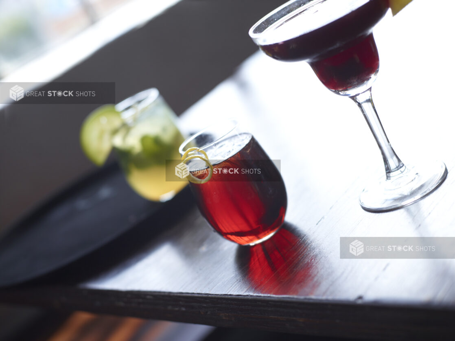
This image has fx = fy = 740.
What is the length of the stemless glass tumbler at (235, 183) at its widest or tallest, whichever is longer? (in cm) 9.8 cm
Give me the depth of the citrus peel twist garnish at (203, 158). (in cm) 56.3 cm
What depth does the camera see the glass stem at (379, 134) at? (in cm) 53.9 cm
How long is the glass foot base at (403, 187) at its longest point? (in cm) 6.8 cm
